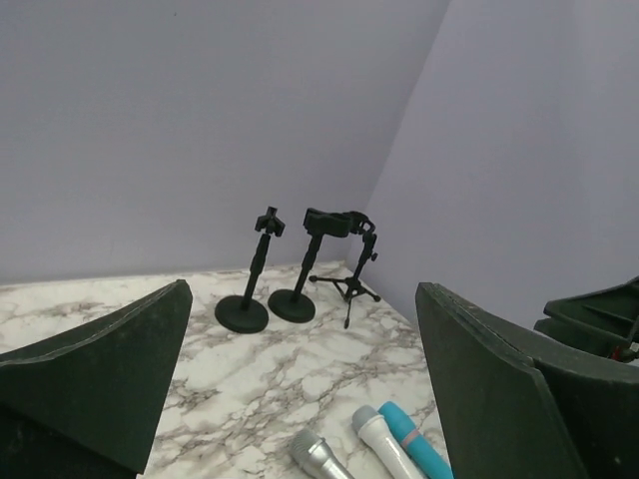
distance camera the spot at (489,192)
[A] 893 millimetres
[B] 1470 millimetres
[A]
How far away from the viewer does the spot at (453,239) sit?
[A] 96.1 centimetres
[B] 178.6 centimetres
[A]
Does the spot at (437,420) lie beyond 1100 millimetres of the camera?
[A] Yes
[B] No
[B]
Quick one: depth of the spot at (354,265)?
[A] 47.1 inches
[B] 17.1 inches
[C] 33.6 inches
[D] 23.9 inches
[A]
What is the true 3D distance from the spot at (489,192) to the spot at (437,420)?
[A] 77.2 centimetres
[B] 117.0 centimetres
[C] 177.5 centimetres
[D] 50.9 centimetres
[D]
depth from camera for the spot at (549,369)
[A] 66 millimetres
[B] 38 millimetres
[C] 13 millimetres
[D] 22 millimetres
[A]
